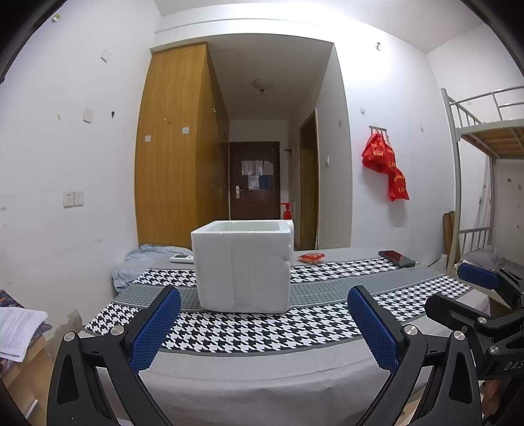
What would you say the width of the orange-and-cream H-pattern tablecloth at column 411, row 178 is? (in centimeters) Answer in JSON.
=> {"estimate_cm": null}
